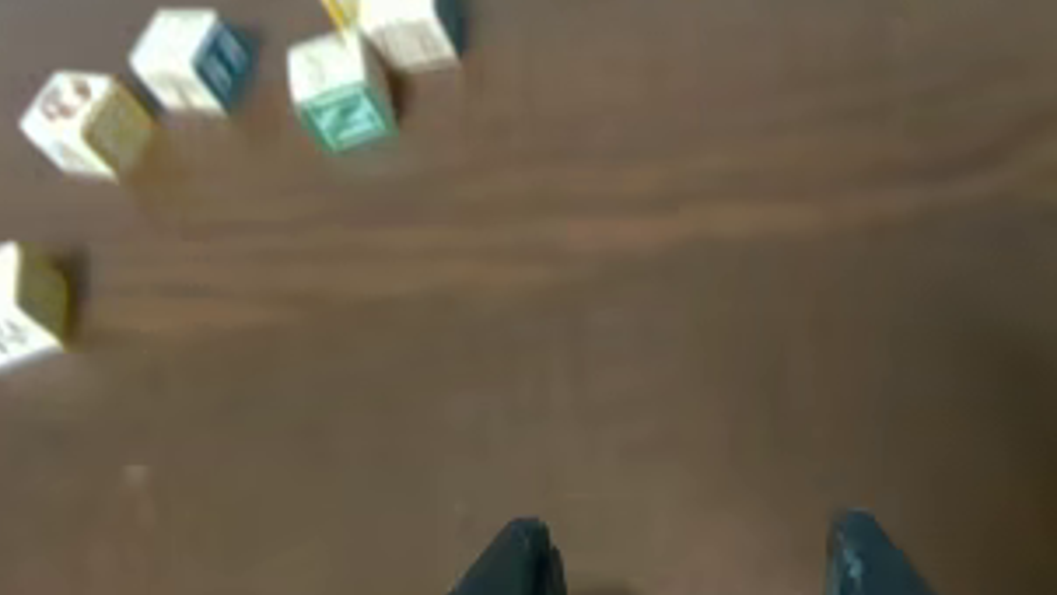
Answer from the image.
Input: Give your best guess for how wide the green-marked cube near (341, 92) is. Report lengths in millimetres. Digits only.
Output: 35
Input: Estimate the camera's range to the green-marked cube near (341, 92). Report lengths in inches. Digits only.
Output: 16.7
